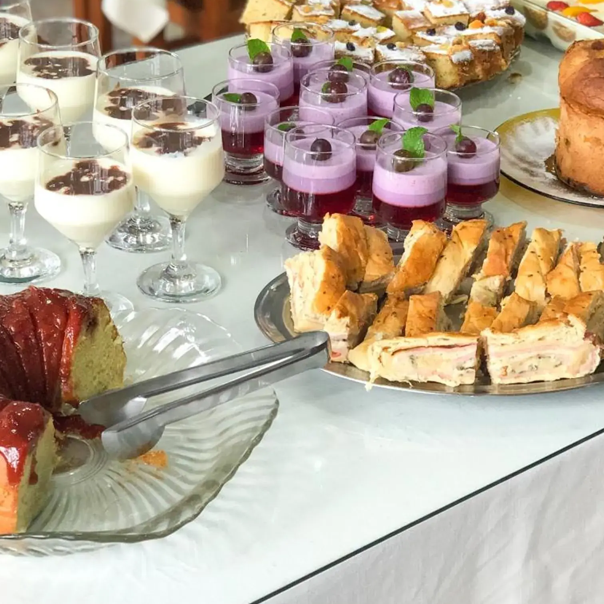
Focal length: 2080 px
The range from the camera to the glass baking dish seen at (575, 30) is 1.99 m.
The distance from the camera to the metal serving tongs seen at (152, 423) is 1.35 m.
